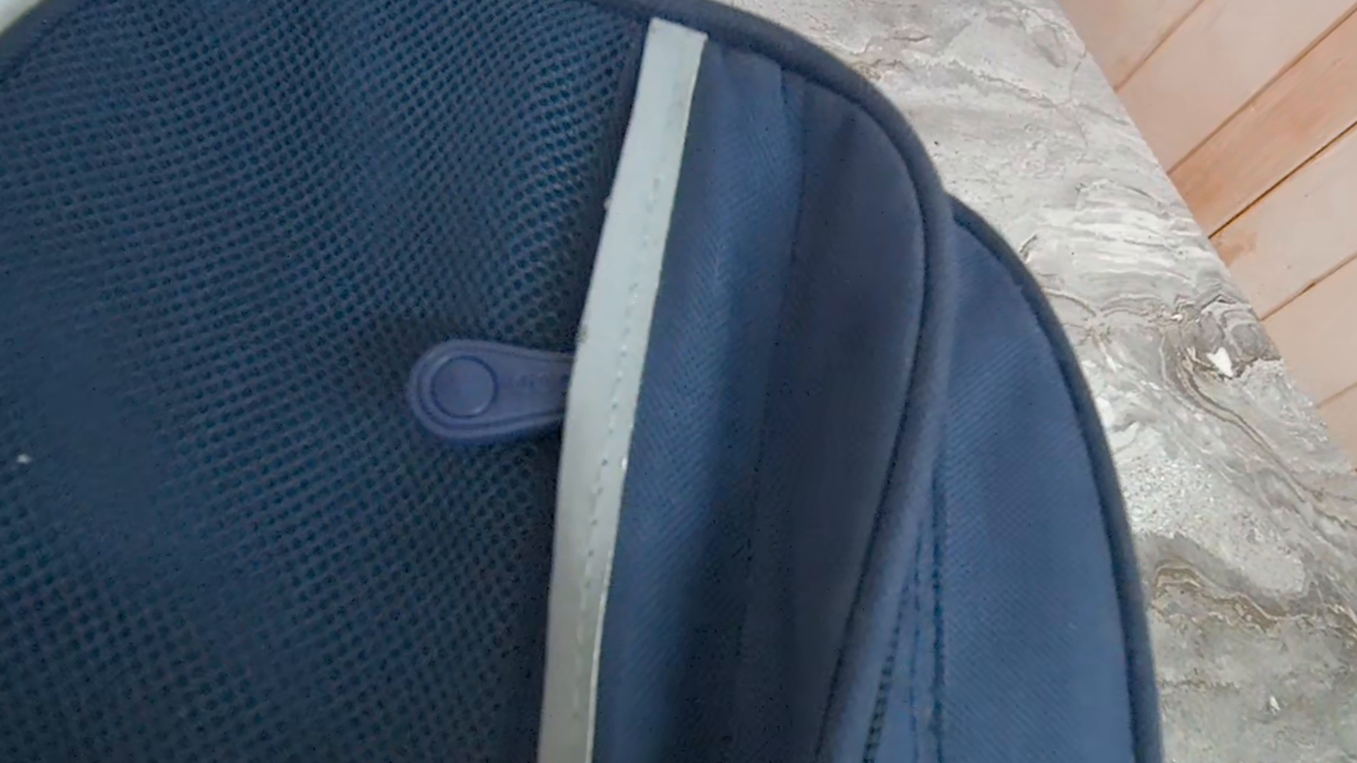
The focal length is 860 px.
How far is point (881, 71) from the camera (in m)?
0.46
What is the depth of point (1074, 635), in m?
0.12
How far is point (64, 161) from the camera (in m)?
0.13
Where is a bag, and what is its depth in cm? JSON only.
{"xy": [300, 403], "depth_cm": 12.1}
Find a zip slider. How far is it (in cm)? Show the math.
Location: (487, 393)
Edge pixels: (479, 442), (494, 343)
Span in pixels = √((494 − 479)² + (442 − 343)²) = 100 px
True span ≈ 1.4 cm
Depth = focal length × true span ÷ span in pixels = 860 × 1.4 ÷ 100 = 12.0 cm
